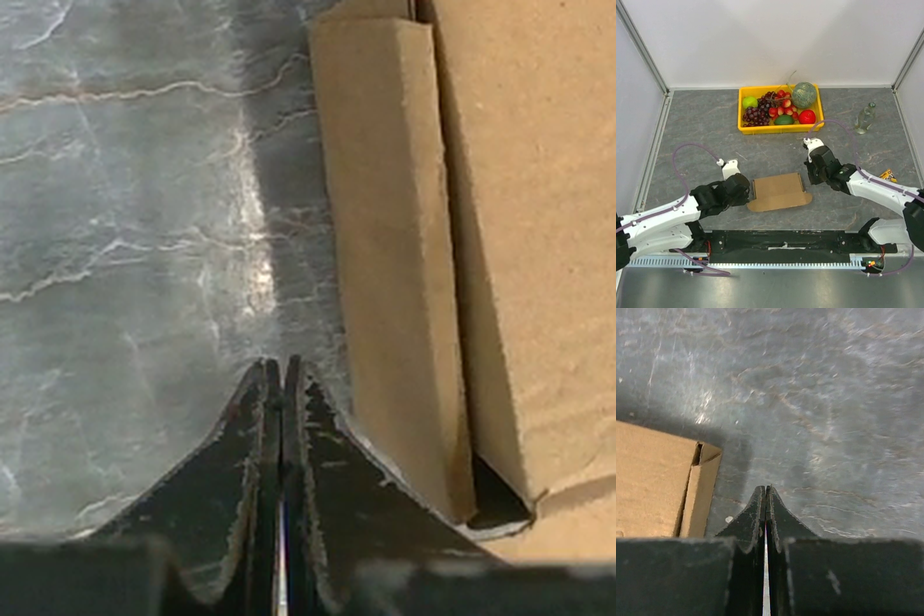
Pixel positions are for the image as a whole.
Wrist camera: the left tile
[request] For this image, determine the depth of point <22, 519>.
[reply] 0.194 metres.
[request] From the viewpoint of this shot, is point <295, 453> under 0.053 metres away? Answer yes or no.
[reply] No.
